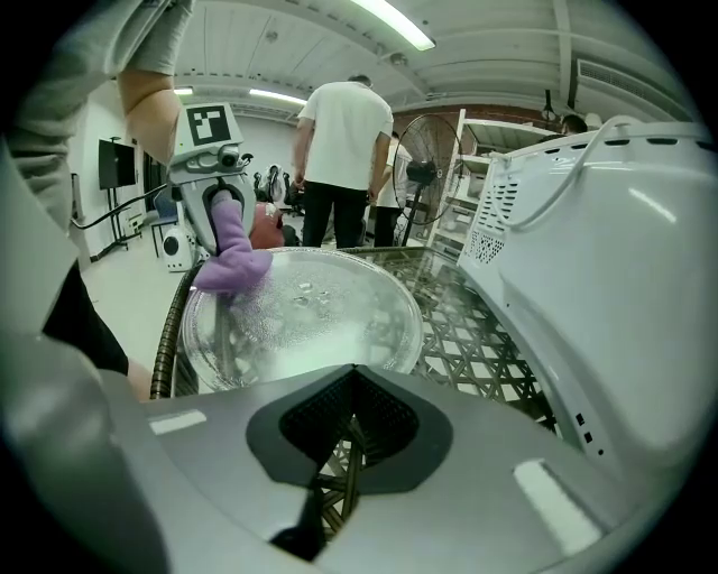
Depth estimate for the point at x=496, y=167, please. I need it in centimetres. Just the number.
21.6

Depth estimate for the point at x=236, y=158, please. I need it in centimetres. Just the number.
15.9

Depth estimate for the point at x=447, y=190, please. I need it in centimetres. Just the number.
156.2

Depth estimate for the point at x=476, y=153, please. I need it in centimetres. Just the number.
159.7

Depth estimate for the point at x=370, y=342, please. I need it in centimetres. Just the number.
16.4

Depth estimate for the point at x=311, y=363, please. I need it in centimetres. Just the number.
13.0

